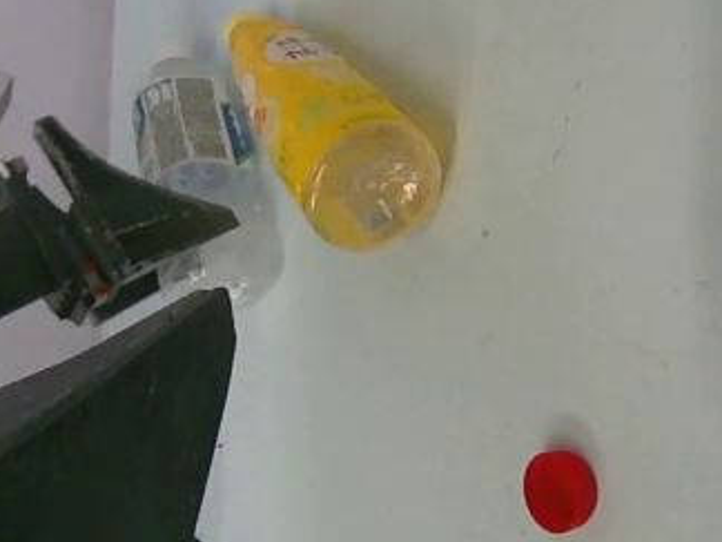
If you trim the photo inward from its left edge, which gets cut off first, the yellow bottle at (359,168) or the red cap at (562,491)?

The yellow bottle.

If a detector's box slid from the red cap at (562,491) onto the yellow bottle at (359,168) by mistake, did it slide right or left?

Left.

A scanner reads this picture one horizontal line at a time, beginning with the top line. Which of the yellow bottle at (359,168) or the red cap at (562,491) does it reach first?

The yellow bottle.

